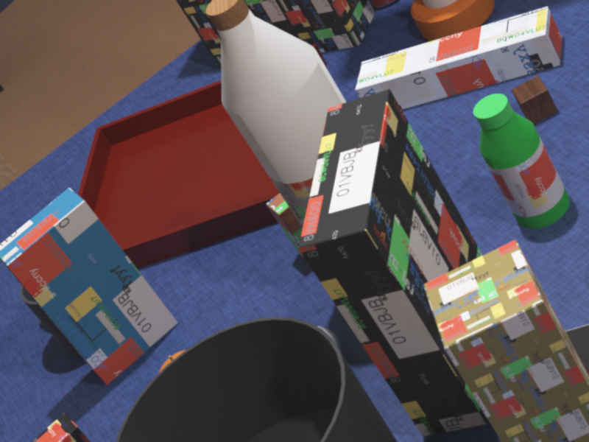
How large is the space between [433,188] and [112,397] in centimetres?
40.7

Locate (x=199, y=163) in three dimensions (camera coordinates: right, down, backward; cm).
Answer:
(-10.4, -6.2, -159.0)

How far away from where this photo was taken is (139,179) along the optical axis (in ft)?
5.337

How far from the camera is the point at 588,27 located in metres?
1.435

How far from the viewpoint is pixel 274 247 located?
141.9 cm

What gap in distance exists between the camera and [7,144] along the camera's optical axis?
3736 millimetres

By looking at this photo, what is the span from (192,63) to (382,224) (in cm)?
78.9

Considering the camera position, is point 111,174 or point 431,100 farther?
point 111,174

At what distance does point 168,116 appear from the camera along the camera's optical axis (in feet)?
5.508

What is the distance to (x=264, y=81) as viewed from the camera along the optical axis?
3.750 ft

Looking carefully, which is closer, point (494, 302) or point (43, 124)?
point (494, 302)

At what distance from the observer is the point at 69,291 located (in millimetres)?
1331

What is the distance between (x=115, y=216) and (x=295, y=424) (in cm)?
46.1

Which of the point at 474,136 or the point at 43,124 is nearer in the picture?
the point at 474,136

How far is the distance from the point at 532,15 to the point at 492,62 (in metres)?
0.060

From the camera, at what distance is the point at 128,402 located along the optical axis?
4.435ft

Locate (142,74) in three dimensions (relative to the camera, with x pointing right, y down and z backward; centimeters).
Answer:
(-38.4, -36.9, -366.2)

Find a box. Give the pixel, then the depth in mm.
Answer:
(465, 60), 1427 mm
